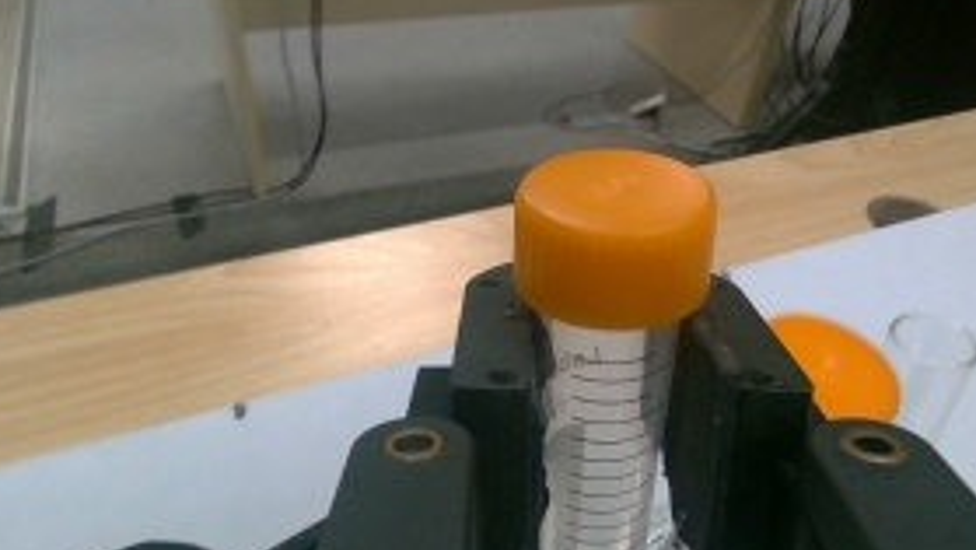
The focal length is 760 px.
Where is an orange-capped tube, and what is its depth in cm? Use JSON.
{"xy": [613, 229], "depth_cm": 8.2}
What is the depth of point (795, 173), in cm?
43.1
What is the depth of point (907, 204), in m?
0.42
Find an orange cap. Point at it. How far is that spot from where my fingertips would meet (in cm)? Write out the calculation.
Where the fingertips would meet: at (584, 332), depth ≈ 11.2 cm
Orange cap: at (596, 187), depth ≈ 8.8 cm
Forward = object depth − fingertip depth = 8.8 − 11.2 = -2.4 cm
Right of the fingertips ≈ -0.1 cm
Down from the fingertips ≈ -1.7 cm
Straight-line distance = √(forward² + right² + down²) = √((-2.4)² + (-0.1)² + (-1.7)²) = 2.9 cm
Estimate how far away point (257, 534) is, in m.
0.21
